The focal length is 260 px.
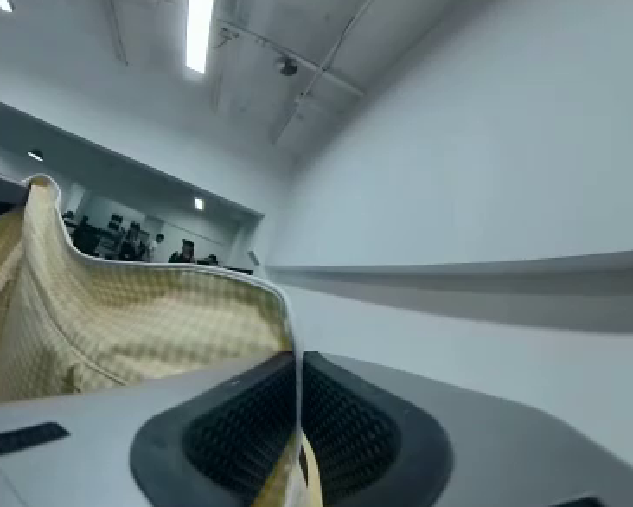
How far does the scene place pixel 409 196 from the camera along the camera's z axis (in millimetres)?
1150

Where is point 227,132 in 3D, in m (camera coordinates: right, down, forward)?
(-1.252, -1.691, 3.299)

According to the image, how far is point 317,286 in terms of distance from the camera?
208.0 centimetres

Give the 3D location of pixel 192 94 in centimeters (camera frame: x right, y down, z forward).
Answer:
(-176.1, -224.3, 307.5)

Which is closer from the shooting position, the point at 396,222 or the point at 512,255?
the point at 512,255

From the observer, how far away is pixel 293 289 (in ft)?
8.365

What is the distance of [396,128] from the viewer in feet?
4.646

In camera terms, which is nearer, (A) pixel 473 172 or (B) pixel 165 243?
(A) pixel 473 172

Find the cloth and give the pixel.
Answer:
(118,312)

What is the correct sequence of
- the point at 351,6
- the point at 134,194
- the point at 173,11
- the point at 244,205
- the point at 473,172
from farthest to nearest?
the point at 134,194 → the point at 244,205 → the point at 173,11 → the point at 351,6 → the point at 473,172

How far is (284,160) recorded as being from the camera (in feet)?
11.997

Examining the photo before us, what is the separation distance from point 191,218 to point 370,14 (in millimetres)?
4674

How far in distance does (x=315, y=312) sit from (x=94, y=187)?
5.196 metres

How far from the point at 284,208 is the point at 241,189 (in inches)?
26.03

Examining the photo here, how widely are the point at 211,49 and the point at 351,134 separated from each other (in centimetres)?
176.5

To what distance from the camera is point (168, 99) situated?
2.933 m

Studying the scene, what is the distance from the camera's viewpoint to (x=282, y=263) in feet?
8.647

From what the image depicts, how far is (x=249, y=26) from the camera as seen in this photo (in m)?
1.767
